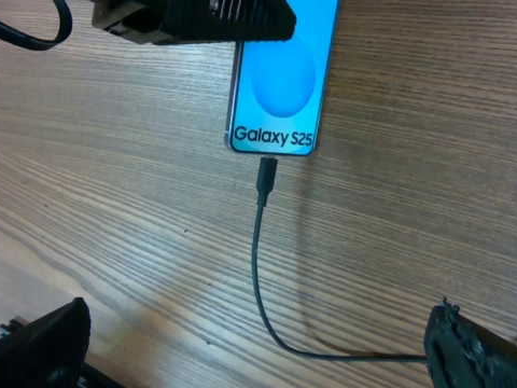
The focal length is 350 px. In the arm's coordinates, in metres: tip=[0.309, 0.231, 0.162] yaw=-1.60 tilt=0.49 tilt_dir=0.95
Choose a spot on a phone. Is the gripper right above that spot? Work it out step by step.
Phone: pixel (279, 68)
Spot straight below the gripper: (356, 206)
Offset right in the picture ≈ -0.057 m
Offset up in the picture ≈ 0.096 m
Picture right, in the arm's axes = (cos(yaw), sin(yaw)) = (cos(-1.60), sin(-1.60)) = (-0.029, -1.000)
Picture up, in the arm's axes = (-sin(yaw), cos(yaw)) = (1.000, -0.029)
Move = offset right × picture right + offset up × picture up = -0.057 × (-0.029, -1.000) + 0.096 × (1.000, -0.029) = (0.098, 0.054) m
Target = tip + move = (0.309, 0.231) + (0.098, 0.054) = (0.407, 0.285) m
Length of the move = √(0.098² + 0.054²) = 0.112 m
Lined up (within 0.02 m)? 0.112 ≥ 0.02, so no
